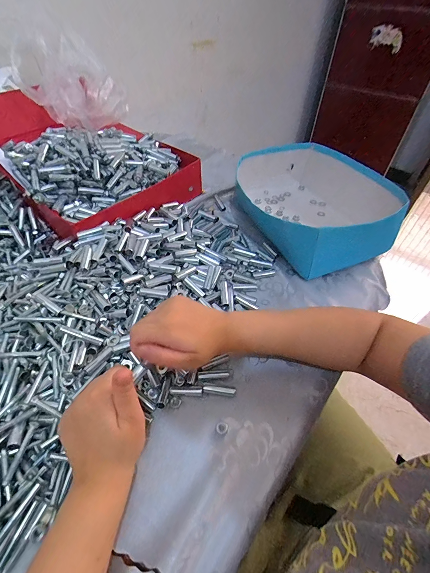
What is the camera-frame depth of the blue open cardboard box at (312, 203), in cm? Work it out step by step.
Opposite edges: (237, 202), (409, 202)
True size across the view: about 33.4 cm
Size in pixels = 409 - 237 = 172 px
Focal length: about 280 px
Distance from the camera = focal length * true size / size in pixels = 280 * 33.4 / 172 = 54.4 cm
